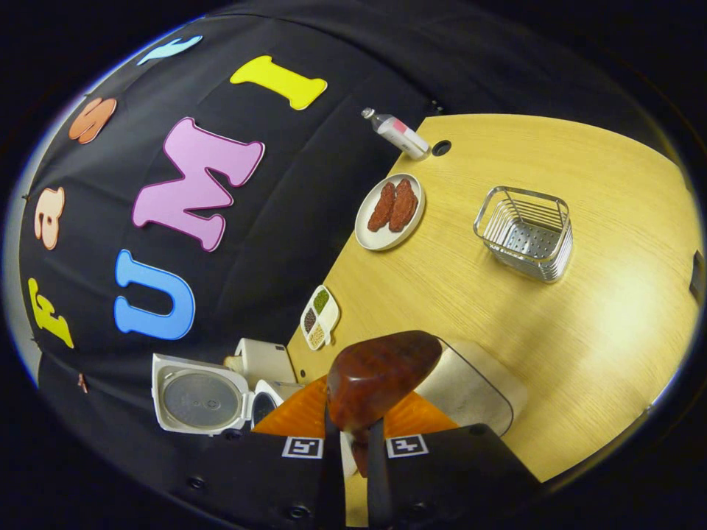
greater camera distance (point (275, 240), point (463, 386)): Point (275, 240)
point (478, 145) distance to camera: 36.7 cm
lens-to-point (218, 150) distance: 49.5 cm
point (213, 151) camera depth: 49.0 cm
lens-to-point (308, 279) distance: 75.2 cm
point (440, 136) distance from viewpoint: 47.0 cm
